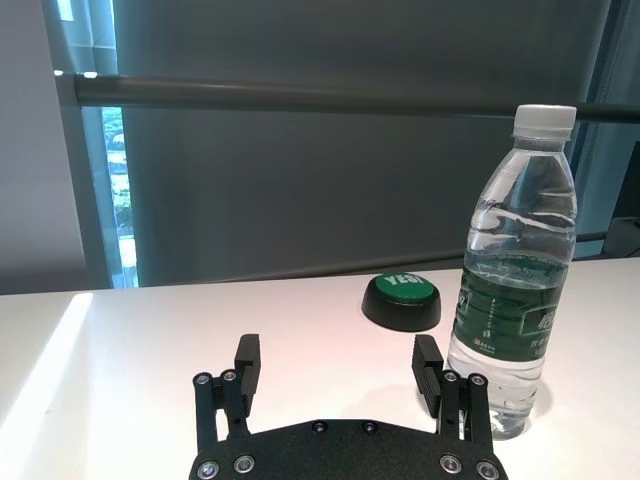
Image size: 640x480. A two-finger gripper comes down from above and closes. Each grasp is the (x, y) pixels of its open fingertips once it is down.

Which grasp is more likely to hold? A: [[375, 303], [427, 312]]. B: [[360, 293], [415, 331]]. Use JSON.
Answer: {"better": "B", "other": "too_narrow"}

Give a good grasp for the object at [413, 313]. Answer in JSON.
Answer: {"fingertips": [[360, 301], [443, 314]]}

